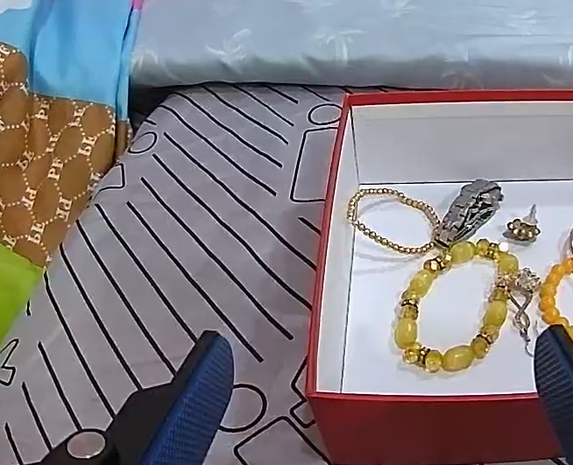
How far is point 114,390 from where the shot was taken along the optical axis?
25.2 centimetres

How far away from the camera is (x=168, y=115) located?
1.392 feet

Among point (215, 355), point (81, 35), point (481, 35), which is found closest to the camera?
point (215, 355)

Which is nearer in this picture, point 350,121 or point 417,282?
point 417,282

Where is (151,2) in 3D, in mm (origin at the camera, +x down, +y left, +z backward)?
(-238, 151, -522)

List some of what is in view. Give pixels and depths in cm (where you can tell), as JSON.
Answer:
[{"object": "silver clip", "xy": [471, 205], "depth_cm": 28.1}, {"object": "red open box", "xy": [432, 424], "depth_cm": 16.9}, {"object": "yellow bead bracelet", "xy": [449, 358]}, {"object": "thin gold chain bracelet", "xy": [379, 236]}, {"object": "small earring", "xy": [521, 228], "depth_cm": 27.5}]

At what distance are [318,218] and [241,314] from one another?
0.078 meters

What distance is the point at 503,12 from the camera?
0.404 m

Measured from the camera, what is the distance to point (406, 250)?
276 mm

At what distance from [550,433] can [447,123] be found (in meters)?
0.183

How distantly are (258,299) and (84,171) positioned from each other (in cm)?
21.6

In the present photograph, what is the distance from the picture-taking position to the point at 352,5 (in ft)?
1.447

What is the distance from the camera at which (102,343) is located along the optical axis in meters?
0.273

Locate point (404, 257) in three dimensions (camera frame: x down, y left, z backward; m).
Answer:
(0.014, -0.063, -0.283)

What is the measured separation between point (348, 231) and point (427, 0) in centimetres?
27.3

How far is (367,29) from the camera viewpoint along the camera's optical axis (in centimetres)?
40.5

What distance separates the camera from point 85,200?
1.364ft
